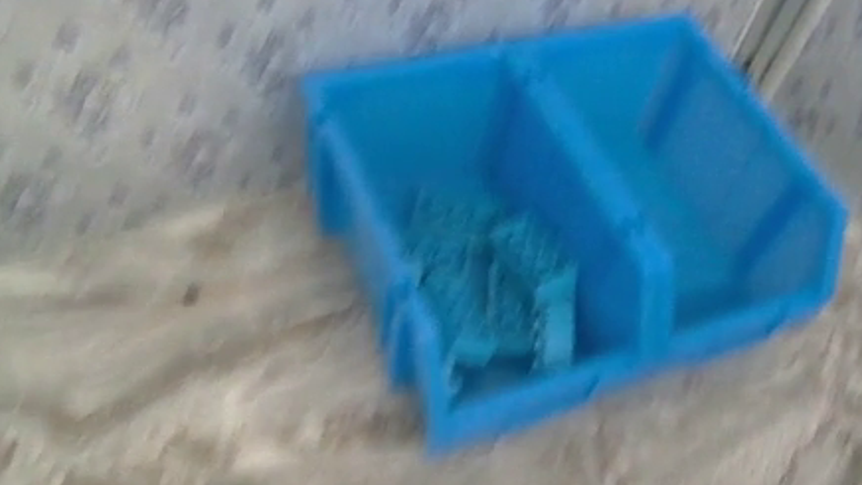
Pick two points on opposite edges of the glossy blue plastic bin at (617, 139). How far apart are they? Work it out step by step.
Real size ≈ 24.5 cm
Opposite edges: (518, 40), (640, 375)
Apparent size = √((640 − 518)² + (375 − 40)²) = 357 px
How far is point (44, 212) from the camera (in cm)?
51.5
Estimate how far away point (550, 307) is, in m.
0.516
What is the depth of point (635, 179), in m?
0.639
